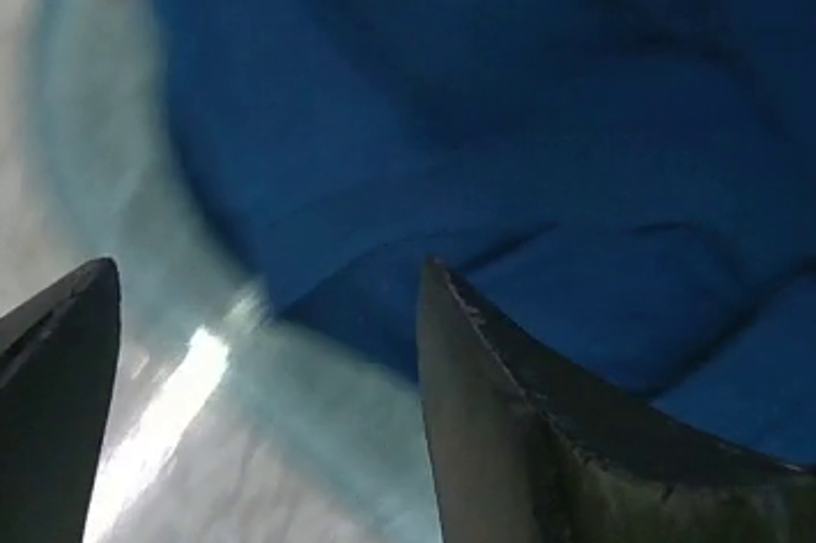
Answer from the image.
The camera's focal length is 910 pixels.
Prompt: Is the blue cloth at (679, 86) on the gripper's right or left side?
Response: Right

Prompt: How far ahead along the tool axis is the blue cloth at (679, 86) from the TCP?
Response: 8.4 cm

